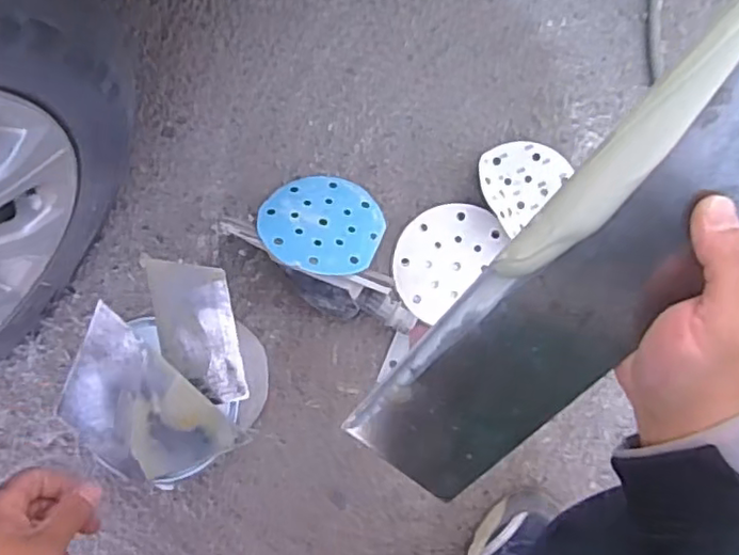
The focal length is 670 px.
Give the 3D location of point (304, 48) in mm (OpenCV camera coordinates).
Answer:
(-77, -272, 795)

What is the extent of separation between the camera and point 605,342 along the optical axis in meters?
0.356

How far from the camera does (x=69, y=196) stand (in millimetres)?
642

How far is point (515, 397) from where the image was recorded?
1.278ft

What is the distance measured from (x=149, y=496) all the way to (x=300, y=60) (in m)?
0.547

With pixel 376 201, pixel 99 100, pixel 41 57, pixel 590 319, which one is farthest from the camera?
pixel 376 201

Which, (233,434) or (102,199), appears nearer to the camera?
(233,434)

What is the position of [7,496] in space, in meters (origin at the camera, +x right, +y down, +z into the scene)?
(-0.253, 0.153, 0.473)

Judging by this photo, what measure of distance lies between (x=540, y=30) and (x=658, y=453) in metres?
0.596

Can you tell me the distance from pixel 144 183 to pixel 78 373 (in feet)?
0.911

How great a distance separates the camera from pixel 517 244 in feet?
1.104

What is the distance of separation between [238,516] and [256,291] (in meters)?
0.263

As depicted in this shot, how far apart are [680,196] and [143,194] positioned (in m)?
0.642

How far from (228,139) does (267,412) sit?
0.326m

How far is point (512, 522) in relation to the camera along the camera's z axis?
0.738 m

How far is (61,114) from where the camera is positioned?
0.533 m

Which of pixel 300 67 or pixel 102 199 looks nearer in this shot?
pixel 102 199

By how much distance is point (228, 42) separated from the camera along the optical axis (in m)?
0.795

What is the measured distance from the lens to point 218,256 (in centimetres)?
79.7

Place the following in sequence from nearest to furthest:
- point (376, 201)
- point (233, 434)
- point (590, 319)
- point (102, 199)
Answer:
point (590, 319), point (233, 434), point (102, 199), point (376, 201)

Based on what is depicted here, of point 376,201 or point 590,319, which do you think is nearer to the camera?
point 590,319

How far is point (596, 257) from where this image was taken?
0.333 m

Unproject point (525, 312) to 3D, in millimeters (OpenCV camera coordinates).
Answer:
(84, 19, 360)
